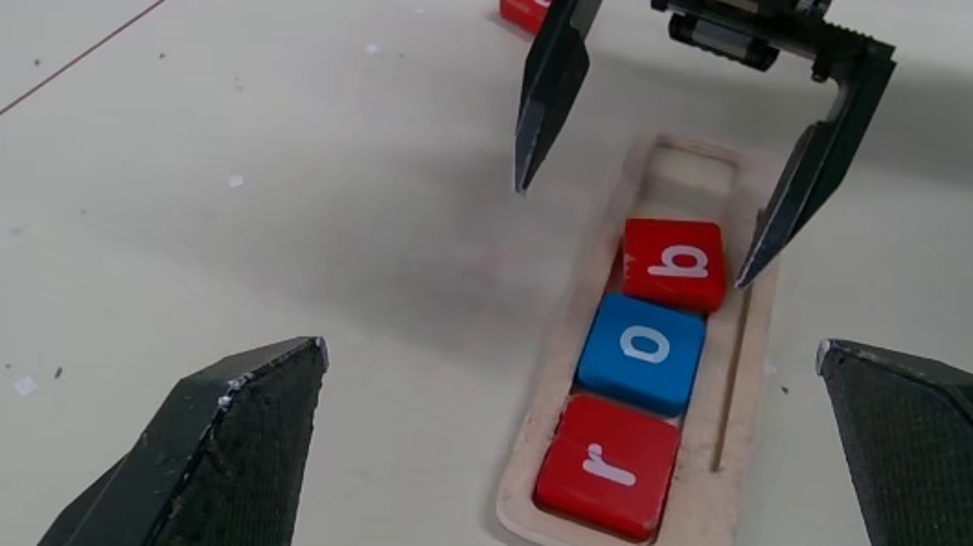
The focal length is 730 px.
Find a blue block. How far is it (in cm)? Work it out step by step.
Pixel: (641, 357)
Edges: (588, 338), (696, 370)
Span in pixels = sqrt((696 - 588)^2 + (370 - 338)^2) = 113 px
Real span: about 2.9 cm
Depth = focal length * real span / span in pixels = 730 * 2.9 / 113 = 18.7 cm
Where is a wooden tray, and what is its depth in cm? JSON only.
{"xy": [674, 177], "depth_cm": 24.4}
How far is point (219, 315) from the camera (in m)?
0.195
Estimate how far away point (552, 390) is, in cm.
18.7
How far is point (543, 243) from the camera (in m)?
0.221
